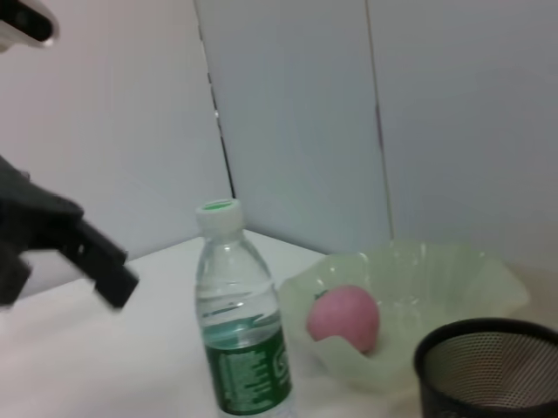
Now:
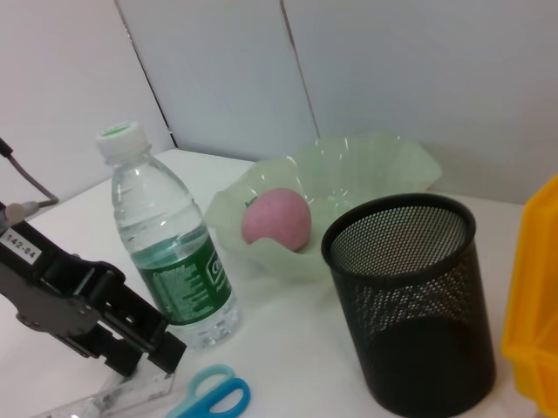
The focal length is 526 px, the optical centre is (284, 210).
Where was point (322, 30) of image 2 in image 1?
[414, 138]
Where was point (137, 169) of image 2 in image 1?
[227, 246]
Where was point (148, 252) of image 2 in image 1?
[220, 330]
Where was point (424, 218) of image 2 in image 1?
[526, 348]
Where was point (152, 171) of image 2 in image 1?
[241, 251]
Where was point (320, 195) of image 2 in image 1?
[389, 299]
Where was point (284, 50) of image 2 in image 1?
[371, 151]
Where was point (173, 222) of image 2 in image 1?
[250, 304]
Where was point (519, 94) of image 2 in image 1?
out of view
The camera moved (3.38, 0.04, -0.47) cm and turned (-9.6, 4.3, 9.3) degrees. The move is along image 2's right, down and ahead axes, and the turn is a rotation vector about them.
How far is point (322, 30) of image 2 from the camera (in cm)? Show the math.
Same point in image 1: (414, 138)
Lens distortion: small
Without the rotation = (414, 138) rotated by (9.6, -4.3, -9.3) degrees = (356, 30)
Parallax in x = 356 − 322 = 34 px
Pixels from centre = 356 − 284 = 72 px
Depth = (focal length × move right − pixels from centre × move ahead) / parallax = (526 × 3.38 − 72 × (-0.47)) / 34 = (1777.88 − (-33.84)) / 34 = 1811.72 / 34 = 53.3 cm
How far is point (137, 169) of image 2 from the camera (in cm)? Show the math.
Same point in image 1: (227, 246)
Lens distortion: small
Without the rotation = (227, 246) rotated by (9.6, -4.3, -9.3) degrees = (186, 170)
Parallax in x = 186 − 137 = 49 px
Pixels from centre = 186 − 284 = -98 px
Depth = (focal length × move right − pixels from centre × move ahead) / parallax = (526 × 3.38 − (-98) × (-0.47)) / 49 = (1777.88 − 46.06) / 49 = 1731.82 / 49 = 35.3 cm
